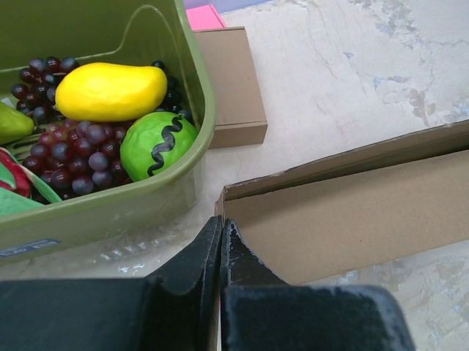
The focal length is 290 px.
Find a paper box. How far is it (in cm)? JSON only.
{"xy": [388, 200], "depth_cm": 19.4}
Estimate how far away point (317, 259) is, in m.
0.18
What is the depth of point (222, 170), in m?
0.39
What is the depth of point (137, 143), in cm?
25.6
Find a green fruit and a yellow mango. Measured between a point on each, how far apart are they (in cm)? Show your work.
Green fruit: at (157, 140), depth ≈ 25.5 cm
Yellow mango: at (100, 91), depth ≈ 29.8 cm
Difference in the image plane ≈ 9.3 cm
Depth difference = 29.8 − 25.5 = 4.3 cm
Straight-line distance = √(difference in the image plane² + depth difference²) = √(9.3² + 4.3²) = 10.2 cm
